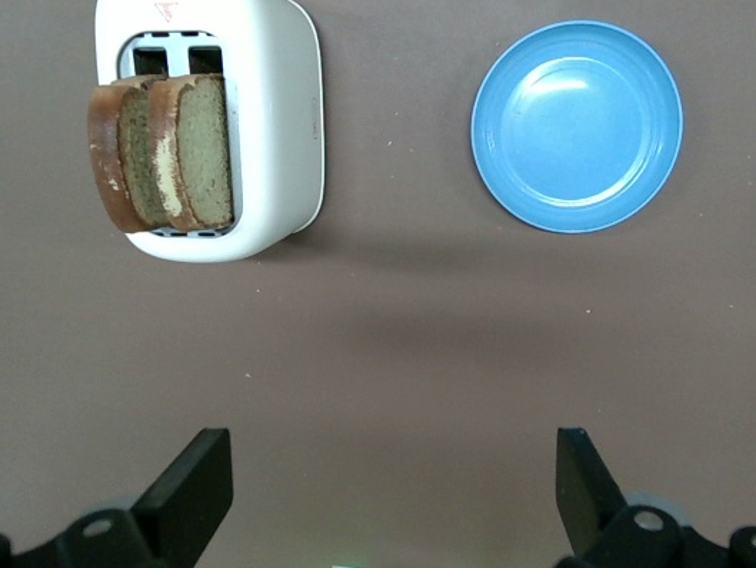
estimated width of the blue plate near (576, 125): 19.5 cm.
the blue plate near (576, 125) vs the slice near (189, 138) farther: The blue plate.
